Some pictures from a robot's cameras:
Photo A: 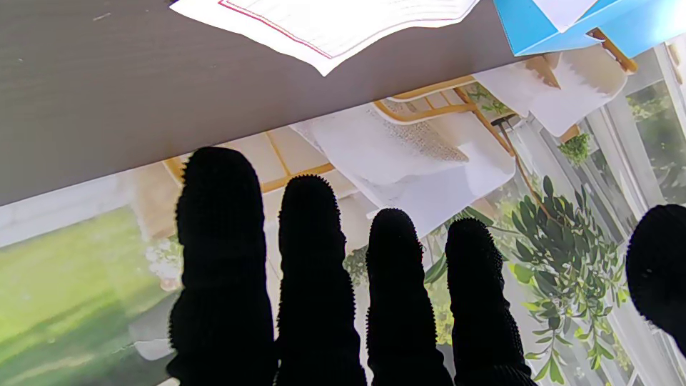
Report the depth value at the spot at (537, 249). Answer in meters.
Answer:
around 0.632 meters
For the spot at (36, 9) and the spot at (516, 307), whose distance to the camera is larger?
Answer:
the spot at (516, 307)
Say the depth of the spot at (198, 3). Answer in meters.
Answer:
around 0.188 meters
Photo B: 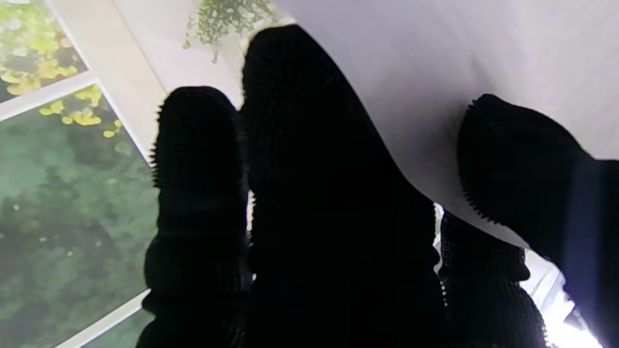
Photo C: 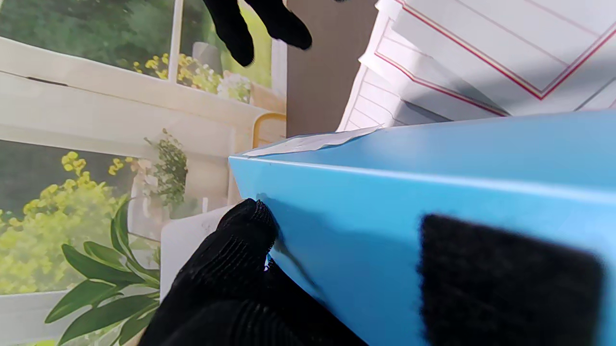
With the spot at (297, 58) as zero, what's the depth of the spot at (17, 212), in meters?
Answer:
around -0.180 meters
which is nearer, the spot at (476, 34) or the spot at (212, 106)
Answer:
the spot at (476, 34)
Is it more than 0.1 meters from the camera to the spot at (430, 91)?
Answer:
yes
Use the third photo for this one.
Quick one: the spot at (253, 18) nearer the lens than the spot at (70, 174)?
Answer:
no
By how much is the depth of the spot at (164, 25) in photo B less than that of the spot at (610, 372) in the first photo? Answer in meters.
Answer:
0.175 meters
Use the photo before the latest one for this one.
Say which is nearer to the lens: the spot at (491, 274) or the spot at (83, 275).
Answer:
the spot at (491, 274)
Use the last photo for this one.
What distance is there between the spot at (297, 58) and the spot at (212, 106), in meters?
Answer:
around 0.174 meters
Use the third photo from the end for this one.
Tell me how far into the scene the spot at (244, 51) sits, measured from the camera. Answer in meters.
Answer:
around 0.261 meters
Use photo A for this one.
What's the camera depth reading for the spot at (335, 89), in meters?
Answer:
around 0.450 meters
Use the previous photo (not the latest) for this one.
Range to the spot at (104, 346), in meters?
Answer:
around 0.449 meters
